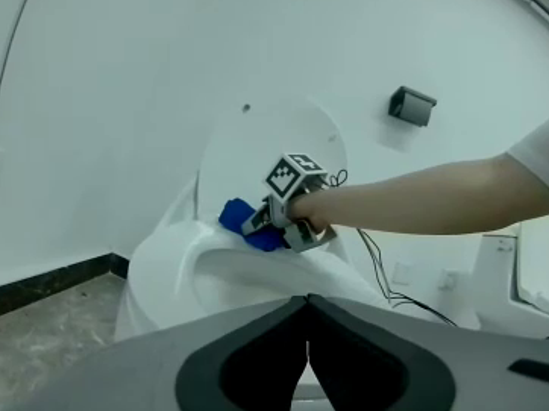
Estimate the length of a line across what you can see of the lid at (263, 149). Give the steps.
Actual span ≈ 38.2 cm
Edge pixels: (199, 170), (337, 127)
Span in pixels = sqrt((337 - 199)^2 + (170 - 127)^2) = 145 px
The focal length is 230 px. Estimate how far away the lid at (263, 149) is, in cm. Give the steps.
Depth = focal length * actual span / span in pixels = 230 * 38.2 / 145 = 60.6 cm
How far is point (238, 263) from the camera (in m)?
0.448
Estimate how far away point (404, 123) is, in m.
0.940
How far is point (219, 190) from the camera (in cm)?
51.7
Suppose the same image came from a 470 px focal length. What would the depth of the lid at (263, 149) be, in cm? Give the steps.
Depth = focal length * actual span / span in pixels = 470 * 38.2 / 145 = 123.8 cm
